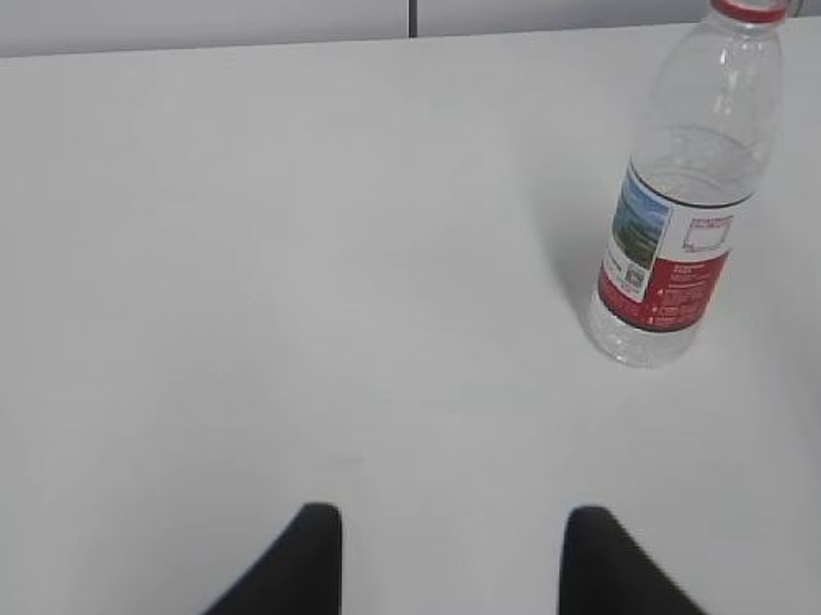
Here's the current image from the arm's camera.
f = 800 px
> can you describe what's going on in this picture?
a clear plastic bottle with a red cap and a red and white label stands on a plain white surface. two dark gripper fingers poke in from the bottom edge. the rest of the surface is empty.
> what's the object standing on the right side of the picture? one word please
bottle
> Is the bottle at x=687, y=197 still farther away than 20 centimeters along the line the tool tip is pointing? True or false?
true
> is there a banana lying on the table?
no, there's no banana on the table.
